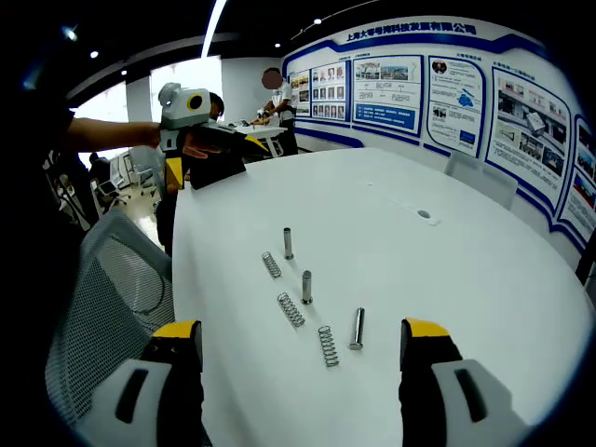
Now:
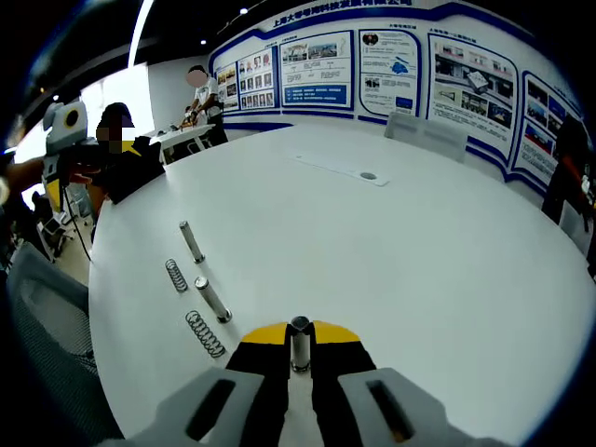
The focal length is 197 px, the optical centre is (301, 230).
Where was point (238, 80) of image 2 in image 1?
[311, 88]
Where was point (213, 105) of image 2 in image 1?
[286, 109]
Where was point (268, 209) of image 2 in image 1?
[344, 228]
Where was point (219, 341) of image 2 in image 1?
[301, 315]
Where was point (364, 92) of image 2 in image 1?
[431, 121]
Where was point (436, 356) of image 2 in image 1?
hidden
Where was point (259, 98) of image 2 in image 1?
[330, 109]
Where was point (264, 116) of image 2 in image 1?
[333, 128]
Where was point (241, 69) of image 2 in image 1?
[315, 77]
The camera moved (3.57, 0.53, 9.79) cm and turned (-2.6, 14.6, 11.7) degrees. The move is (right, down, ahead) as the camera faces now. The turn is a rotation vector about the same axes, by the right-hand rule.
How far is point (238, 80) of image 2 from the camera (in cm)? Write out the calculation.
In image 1: (311, 88)
Lens distortion: too large to triangulate
Depth by eye ≈ 281.6 cm
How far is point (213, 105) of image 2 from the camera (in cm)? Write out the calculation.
In image 1: (286, 109)
Lens distortion: too large to triangulate
Depth by eye ≈ 207.4 cm
